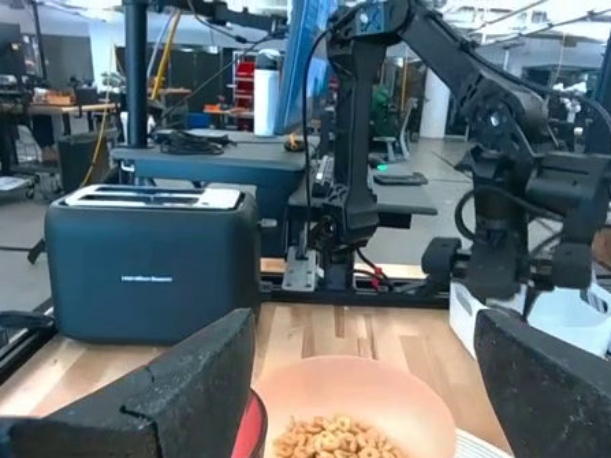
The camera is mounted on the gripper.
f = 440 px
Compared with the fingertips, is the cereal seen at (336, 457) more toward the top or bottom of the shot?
The cereal seen at (336, 457) is closer to the bottom edge than the fingertips.
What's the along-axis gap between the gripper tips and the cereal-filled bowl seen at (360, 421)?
Still 24.4 cm.
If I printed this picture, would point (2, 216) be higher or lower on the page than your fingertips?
Point (2, 216) is higher in the picture.
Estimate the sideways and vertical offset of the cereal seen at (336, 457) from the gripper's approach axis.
It's 0.2 cm left and 23.2 cm down in the gripper's frame.
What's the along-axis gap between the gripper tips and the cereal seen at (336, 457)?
Still 19.0 cm.
